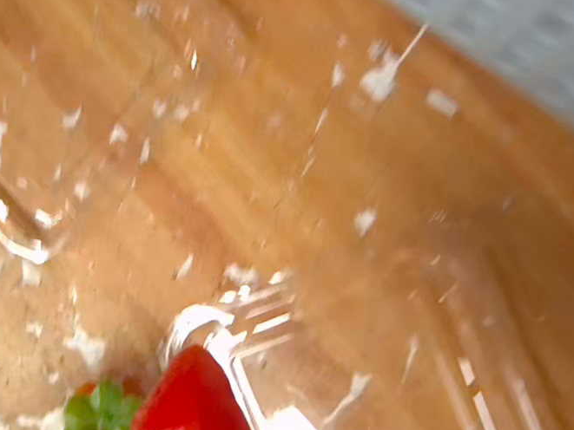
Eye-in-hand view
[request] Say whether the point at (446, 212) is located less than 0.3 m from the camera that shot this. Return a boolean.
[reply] True
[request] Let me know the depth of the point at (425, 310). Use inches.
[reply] Around 8 in
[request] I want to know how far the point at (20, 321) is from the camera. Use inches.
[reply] Around 8 in
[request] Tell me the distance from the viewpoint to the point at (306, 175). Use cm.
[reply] Around 20 cm
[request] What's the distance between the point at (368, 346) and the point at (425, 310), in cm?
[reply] Around 2 cm
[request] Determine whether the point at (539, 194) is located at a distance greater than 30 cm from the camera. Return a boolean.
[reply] False
